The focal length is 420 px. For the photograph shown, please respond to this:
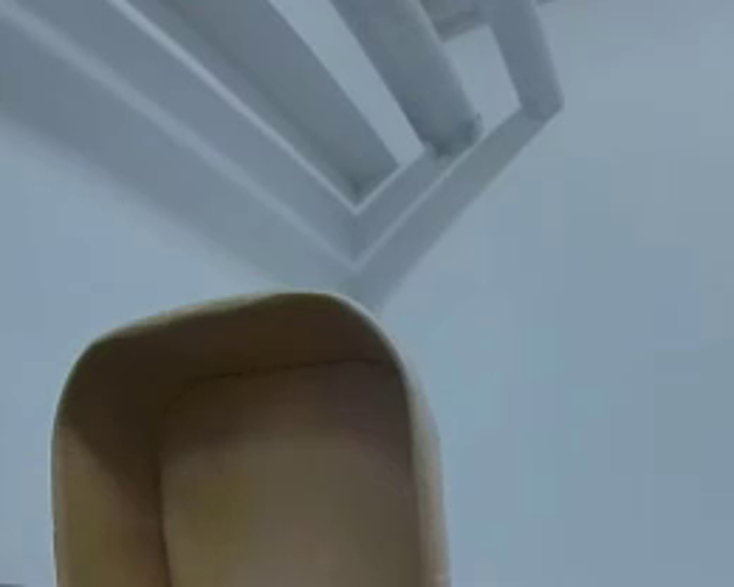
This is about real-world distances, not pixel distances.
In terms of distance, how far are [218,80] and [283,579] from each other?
1018mm

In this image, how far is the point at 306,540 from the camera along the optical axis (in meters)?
0.114

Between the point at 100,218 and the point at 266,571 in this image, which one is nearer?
the point at 266,571

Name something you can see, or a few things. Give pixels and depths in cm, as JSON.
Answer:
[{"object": "container", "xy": [244, 529], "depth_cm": 12.1}]

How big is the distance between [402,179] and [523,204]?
37.9 cm

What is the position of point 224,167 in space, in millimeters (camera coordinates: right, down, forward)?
(-270, -245, 841)

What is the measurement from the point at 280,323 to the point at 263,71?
1028 mm

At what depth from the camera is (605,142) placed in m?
0.916

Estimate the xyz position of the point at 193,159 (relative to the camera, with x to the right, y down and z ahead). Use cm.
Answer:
(-30.5, -24.5, 77.4)

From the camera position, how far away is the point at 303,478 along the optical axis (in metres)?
0.122

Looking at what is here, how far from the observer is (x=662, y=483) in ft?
1.685

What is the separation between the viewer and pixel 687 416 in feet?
1.790

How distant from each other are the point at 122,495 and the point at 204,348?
0.059 meters

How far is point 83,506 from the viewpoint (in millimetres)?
118

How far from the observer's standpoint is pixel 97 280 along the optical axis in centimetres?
55.7

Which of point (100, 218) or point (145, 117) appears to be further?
point (145, 117)

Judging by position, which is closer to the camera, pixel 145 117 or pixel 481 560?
pixel 481 560

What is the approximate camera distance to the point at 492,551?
0.599m
